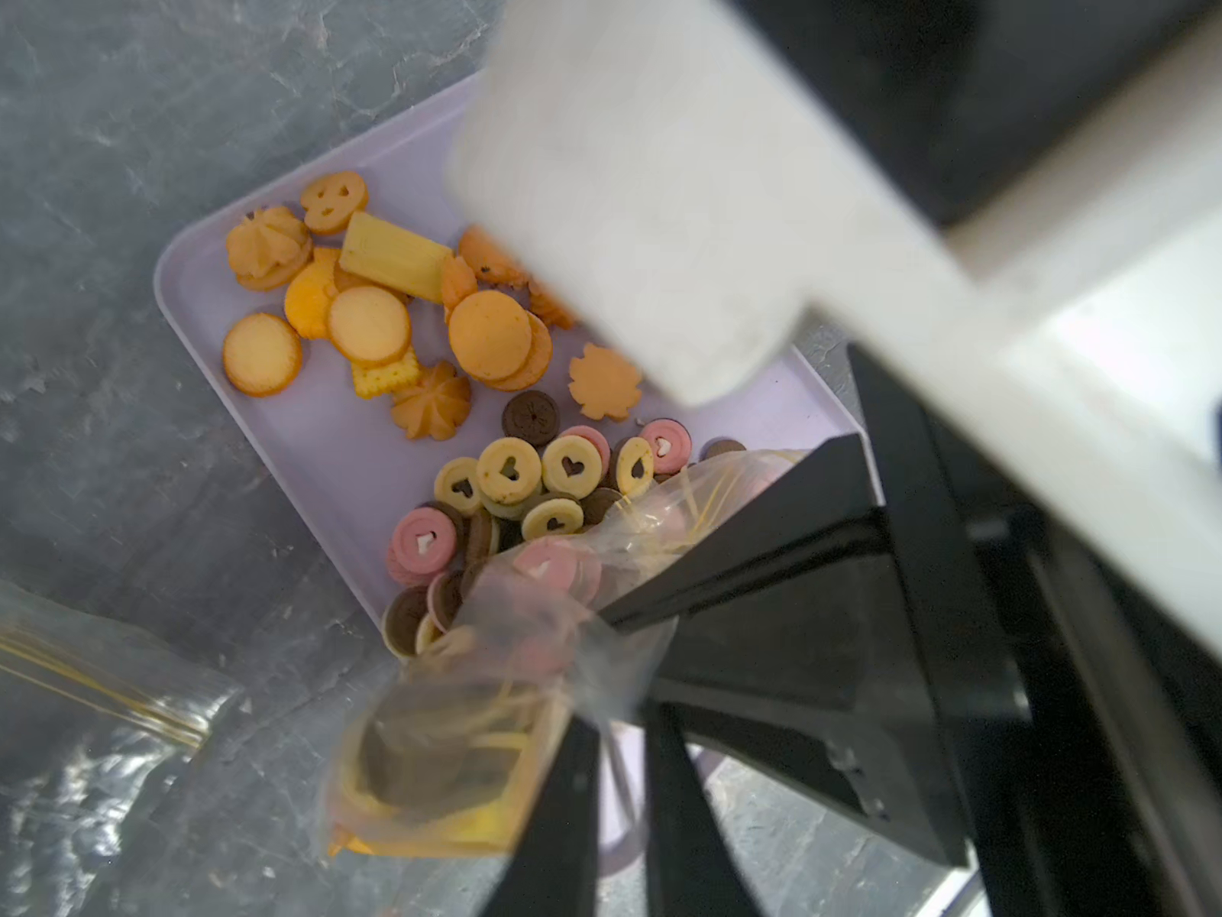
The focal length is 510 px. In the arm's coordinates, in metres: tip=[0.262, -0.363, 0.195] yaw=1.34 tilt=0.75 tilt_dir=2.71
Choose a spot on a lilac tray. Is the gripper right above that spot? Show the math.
Lilac tray: at (353, 475)
Spot straight below the gripper: (556, 644)
Error right in the image ≈ -0.108 m
Error up in the image ≈ 0.081 m
Image right, in the arm's axes = (cos(yaw), sin(yaw)) = (cos(1.34), sin(1.34)) = (0.229, 0.973)
Image up, in the arm's axes = (-sin(yaw), cos(yaw)) = (-0.973, 0.229)
Move = error right × image right + error up × image up = -0.108 × (0.229, 0.973) + 0.081 × (-0.973, 0.229) = (-0.104, -0.087) m
New position = tip + move = (0.262, -0.363) + (-0.104, -0.087) = (0.158, -0.450) m
Length of the move = √((-0.104)² + (-0.087)²) = 0.136 m
Lined up (within 0.02 m)? 0.136 ≥ 0.02, so no
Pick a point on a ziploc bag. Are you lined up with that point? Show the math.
Ziploc bag: at (43, 714)
Spot straight below the gripper: (556, 644)
Error right in the image ≈ -0.229 m
Error up in the image ≈ -0.023 m
Image right, in the arm's axes = (cos(yaw), sin(yaw)) = (cos(1.34), sin(1.34)) = (0.229, 0.973)
Image up, in the arm's axes = (-sin(yaw), cos(yaw)) = (-0.973, 0.229)
Move = error right × image right + error up × image up = -0.229 × (0.229, 0.973) + (-0.023) × (-0.973, 0.229) = (-0.030, -0.228) m
New position = tip + move = (0.262, -0.363) + (-0.030, -0.228) = (0.232, -0.591) m
Length of the move = √((-0.030)² + (-0.228)²) = 0.230 m
Lined up (within 0.02 m)? 0.230 ≥ 0.02, so no
